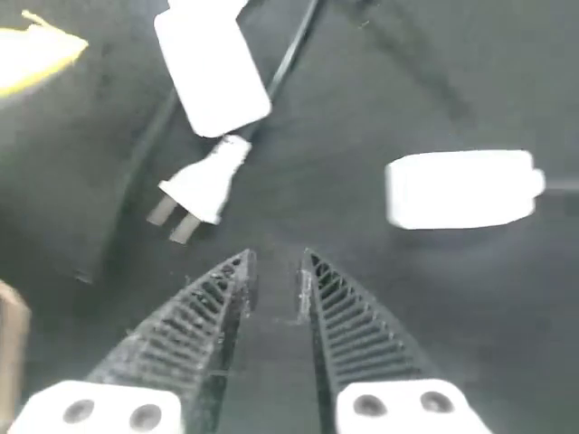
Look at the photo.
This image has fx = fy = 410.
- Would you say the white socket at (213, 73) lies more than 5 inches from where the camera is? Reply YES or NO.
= YES
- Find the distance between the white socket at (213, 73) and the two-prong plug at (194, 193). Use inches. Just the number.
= 2.0
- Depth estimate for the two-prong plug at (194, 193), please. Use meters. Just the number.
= 0.182
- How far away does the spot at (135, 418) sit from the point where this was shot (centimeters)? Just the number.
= 7.2
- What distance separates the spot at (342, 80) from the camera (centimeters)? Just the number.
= 18.5
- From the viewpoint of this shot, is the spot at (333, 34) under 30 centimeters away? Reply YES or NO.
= YES
